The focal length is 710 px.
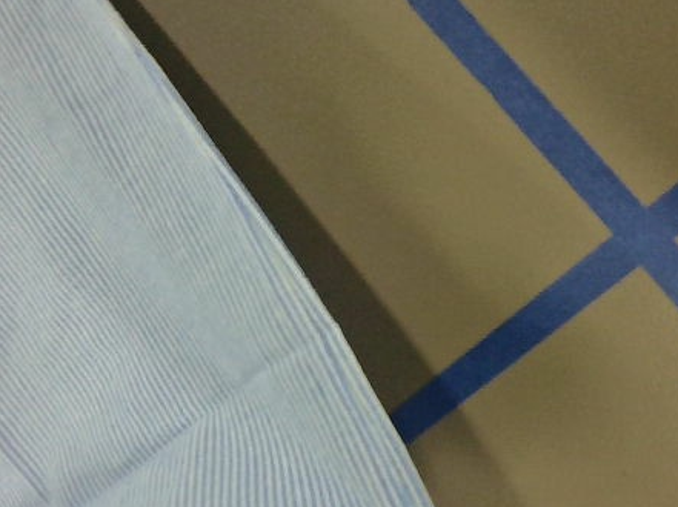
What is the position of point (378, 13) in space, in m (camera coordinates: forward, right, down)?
(0.183, 0.010, -0.062)

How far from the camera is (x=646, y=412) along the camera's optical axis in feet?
0.57

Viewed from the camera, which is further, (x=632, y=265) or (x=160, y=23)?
(x=160, y=23)

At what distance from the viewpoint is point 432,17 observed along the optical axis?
178mm

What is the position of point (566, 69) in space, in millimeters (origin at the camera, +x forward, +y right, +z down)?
(168, 55, -45)

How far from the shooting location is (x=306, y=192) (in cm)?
20.0

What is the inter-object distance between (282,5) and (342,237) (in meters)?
0.07

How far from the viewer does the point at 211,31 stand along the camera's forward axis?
0.663 feet

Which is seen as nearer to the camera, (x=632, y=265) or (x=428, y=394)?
(x=632, y=265)

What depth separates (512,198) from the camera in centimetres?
17.8

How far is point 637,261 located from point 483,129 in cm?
5.0

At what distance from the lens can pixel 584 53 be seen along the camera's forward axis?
166mm

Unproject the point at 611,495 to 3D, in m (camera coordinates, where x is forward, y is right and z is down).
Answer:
(0.182, 0.071, 0.063)

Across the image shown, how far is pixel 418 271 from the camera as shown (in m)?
0.19

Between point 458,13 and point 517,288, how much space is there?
0.07 meters

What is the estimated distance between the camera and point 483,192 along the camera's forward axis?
0.18 meters

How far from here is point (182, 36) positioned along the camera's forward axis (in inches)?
8.10

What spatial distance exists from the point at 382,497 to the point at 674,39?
13.2 centimetres

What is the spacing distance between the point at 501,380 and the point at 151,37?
0.14 m

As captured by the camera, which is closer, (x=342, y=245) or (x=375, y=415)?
(x=375, y=415)

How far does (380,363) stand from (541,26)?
0.325ft
